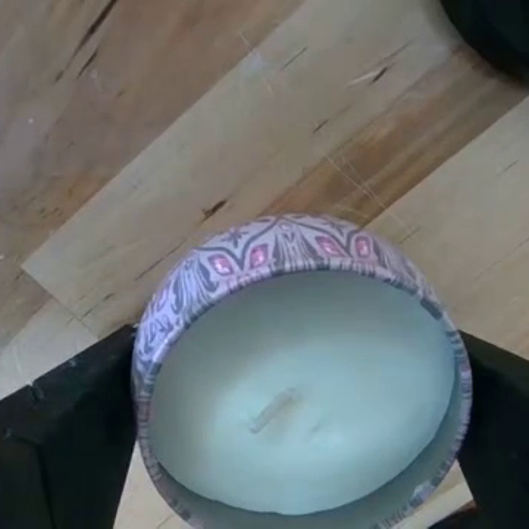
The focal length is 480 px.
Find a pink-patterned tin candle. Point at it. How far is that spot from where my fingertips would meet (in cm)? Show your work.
Where the fingertips would meet: pixel (285, 351), depth ≈ 11.0 cm
Pink-patterned tin candle: pixel (299, 385), depth ≈ 8.5 cm
Ahead = object depth - fingertip depth = 8.5 - 11.0 = -2.5 cm
Right of the fingertips ≈ 0.0 cm
Down from the fingertips ≈ 0.2 cm
Distance = sqrt(ahead^2 + right^2 + down^2) = sqrt((-2.5)^2 + 0.0^2 + 0.2^2) = 2.5 cm
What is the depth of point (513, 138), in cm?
10.2
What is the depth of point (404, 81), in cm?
9.7
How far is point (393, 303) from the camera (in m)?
0.078
